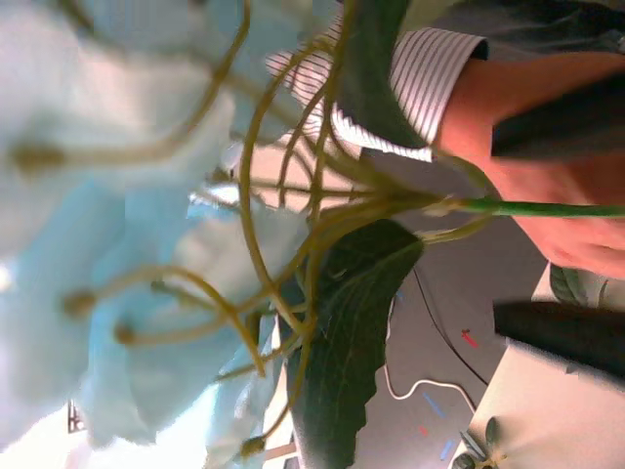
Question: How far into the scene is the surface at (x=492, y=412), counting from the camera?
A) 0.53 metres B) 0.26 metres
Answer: A) 0.53 metres

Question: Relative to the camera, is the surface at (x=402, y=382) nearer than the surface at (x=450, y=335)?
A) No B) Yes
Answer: A) No

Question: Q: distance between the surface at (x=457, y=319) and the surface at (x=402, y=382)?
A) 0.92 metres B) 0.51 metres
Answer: B) 0.51 metres

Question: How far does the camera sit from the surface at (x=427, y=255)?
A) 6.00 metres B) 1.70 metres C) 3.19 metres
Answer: B) 1.70 metres

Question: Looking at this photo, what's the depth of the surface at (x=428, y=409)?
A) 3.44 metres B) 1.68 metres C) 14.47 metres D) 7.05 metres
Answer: B) 1.68 metres

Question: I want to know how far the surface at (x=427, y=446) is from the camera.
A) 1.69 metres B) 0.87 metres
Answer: A) 1.69 metres

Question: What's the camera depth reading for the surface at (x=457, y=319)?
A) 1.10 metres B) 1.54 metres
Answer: B) 1.54 metres

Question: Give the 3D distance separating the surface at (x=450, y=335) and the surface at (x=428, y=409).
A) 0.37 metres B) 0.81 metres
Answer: A) 0.37 metres

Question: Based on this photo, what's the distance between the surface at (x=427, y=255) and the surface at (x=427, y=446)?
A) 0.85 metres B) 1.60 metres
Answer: A) 0.85 metres

